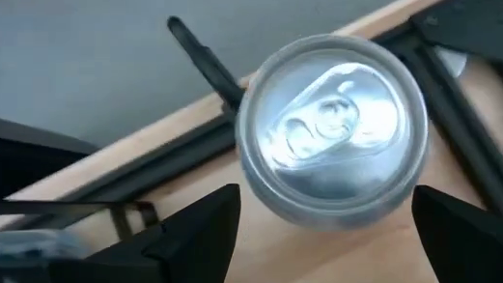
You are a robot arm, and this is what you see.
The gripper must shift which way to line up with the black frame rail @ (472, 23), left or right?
right

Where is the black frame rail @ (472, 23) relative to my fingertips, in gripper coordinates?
3.5 inches right / 2.3 inches up / 3.7 inches forward

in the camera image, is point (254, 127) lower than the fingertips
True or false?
false

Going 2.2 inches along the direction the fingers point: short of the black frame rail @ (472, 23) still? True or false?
true

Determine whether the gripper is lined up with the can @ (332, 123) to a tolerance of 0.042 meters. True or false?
true

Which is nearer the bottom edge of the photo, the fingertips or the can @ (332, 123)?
the fingertips

